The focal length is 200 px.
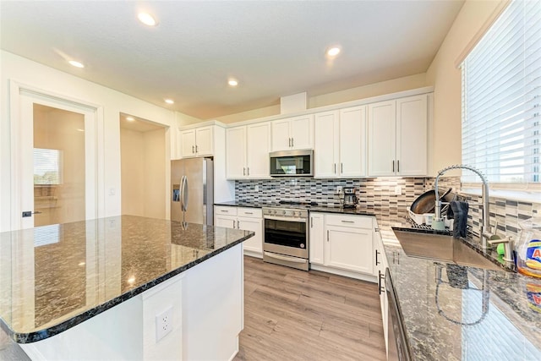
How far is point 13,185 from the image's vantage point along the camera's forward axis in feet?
7.23

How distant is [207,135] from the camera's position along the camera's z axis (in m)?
3.71

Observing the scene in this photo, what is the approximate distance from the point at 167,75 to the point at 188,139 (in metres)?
1.41

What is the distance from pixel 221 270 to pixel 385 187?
2.57 meters

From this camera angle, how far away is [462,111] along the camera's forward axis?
1649 millimetres

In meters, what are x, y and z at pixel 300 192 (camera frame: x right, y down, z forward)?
(0.52, 0.20, 3.52)

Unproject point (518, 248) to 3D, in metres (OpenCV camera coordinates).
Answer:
(1.09, 0.30, 0.89)

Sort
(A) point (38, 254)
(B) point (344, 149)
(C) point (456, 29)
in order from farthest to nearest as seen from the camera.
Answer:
1. (B) point (344, 149)
2. (C) point (456, 29)
3. (A) point (38, 254)

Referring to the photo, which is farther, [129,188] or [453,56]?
[129,188]

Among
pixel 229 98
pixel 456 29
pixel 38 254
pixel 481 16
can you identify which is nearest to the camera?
pixel 38 254

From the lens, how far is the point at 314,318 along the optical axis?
1866 millimetres

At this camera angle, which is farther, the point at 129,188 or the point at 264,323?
the point at 129,188

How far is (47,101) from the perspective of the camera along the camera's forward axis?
2502mm

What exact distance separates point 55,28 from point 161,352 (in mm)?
2776

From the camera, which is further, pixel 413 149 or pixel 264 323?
pixel 413 149

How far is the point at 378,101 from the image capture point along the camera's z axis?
2629mm

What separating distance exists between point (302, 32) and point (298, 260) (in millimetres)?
2692

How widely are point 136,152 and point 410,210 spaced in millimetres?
5763

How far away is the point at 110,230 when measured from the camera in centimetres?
153

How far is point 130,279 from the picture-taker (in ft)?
2.48

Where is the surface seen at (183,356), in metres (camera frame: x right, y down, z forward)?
(-0.44, 0.89, 1.03)

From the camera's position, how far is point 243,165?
12.1 ft

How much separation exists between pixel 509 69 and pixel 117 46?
3172 mm
